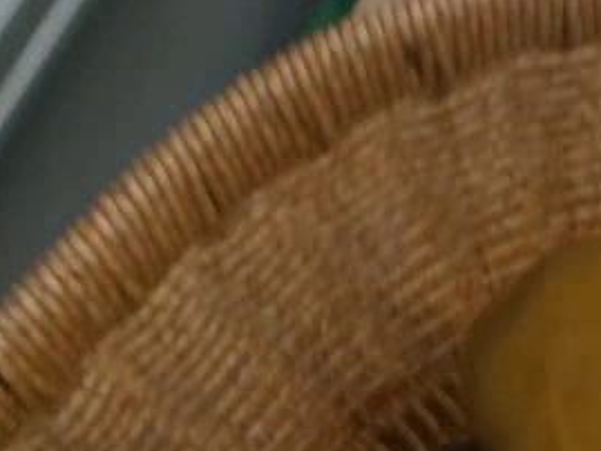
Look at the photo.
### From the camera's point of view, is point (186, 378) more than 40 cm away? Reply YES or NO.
NO

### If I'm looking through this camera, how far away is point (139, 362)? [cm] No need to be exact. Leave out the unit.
26

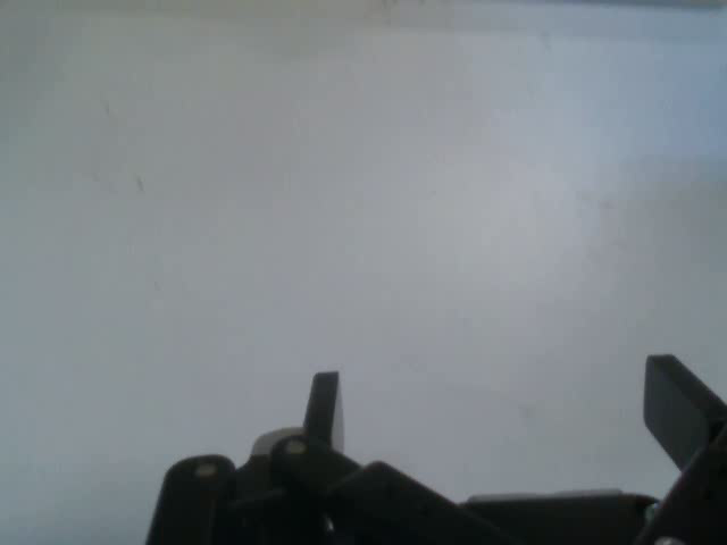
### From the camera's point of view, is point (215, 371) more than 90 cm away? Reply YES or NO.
NO

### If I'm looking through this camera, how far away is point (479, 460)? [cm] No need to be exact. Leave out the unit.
36

